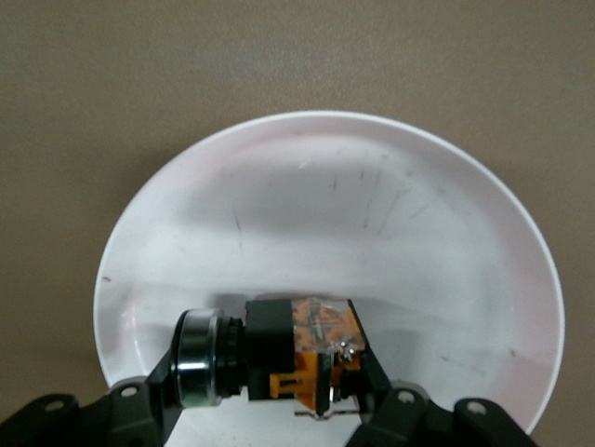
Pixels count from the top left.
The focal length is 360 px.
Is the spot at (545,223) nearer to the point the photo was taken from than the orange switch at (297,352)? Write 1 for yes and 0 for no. 0
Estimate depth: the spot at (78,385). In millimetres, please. 179 millimetres.
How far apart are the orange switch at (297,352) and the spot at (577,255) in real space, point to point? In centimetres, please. 12.1 centimetres.
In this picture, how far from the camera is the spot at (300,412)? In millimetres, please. 126 millimetres.
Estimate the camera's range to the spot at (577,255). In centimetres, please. 14.5 centimetres.
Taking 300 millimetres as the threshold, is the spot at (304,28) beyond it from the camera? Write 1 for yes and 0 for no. 0
